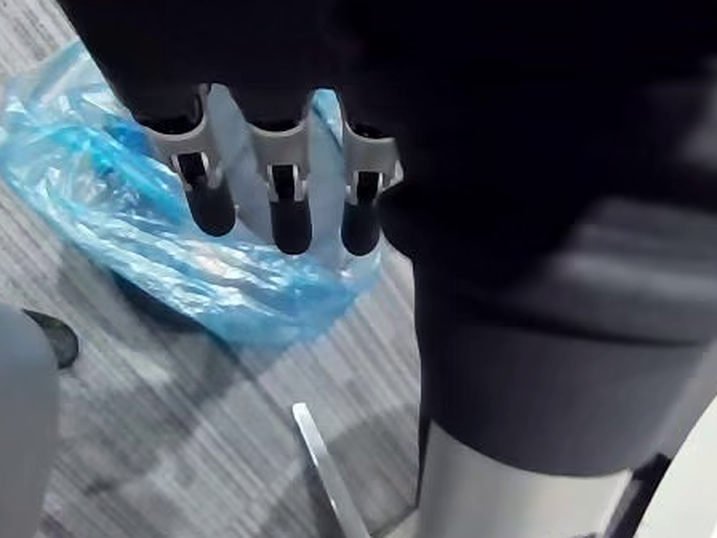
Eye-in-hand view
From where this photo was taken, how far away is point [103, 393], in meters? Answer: about 0.547 meters
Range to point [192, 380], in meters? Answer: about 0.592 meters
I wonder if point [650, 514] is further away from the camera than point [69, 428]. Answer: nope
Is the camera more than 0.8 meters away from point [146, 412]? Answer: nope
